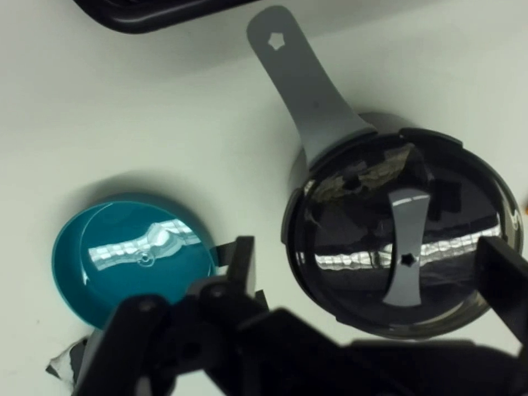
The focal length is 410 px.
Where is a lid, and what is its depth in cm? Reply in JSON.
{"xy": [355, 284], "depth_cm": 20.0}
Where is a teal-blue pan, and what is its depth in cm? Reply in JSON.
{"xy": [137, 274], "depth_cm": 31.2}
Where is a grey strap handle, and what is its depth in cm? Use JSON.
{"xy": [409, 235], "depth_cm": 18.9}
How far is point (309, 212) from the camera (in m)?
0.19
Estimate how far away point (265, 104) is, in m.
0.27
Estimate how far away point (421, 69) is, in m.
0.26
